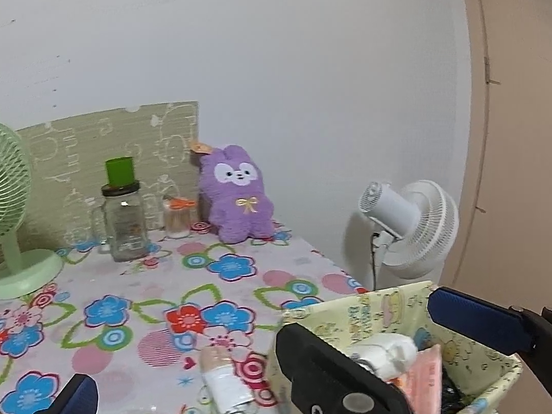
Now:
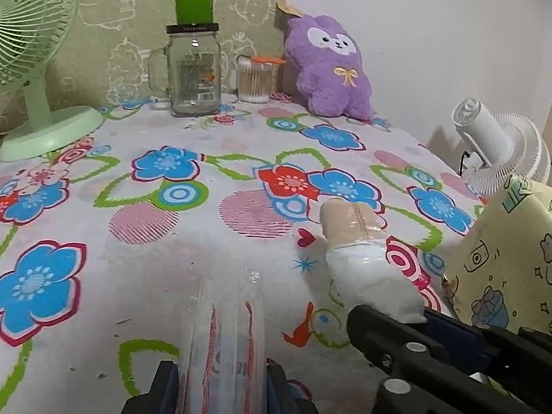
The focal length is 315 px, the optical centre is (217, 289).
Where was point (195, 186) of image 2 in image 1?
[124, 330]
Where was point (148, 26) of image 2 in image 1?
[90, 178]
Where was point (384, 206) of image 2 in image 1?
[254, 327]
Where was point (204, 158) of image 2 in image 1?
[131, 305]
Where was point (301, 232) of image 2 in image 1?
[187, 359]
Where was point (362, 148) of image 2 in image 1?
[254, 273]
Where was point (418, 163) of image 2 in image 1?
[303, 273]
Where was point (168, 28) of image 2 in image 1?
[103, 191]
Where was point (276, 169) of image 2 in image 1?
[179, 310]
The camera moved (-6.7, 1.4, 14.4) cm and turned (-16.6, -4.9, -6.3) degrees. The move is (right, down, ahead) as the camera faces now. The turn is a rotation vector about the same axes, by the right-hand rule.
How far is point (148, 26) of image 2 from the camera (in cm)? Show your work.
In image 1: (90, 178)
Lens distortion: too large to triangulate
Depth by eye ≈ 38.0 cm
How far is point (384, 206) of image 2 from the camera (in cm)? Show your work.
In image 1: (254, 327)
Lens distortion: too large to triangulate
Depth by eye ≈ 24.7 cm
